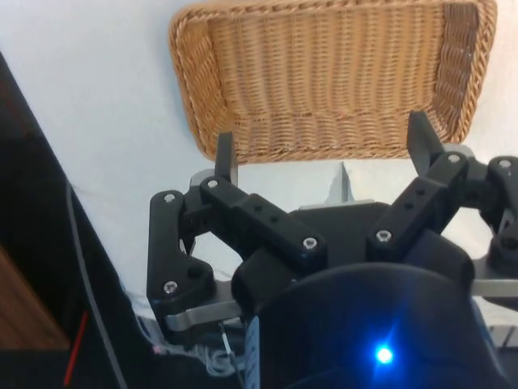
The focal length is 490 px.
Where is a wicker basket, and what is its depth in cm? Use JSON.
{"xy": [324, 81], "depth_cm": 54.2}
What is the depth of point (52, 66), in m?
0.558
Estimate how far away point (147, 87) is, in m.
0.573
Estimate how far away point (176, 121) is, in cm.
60.7
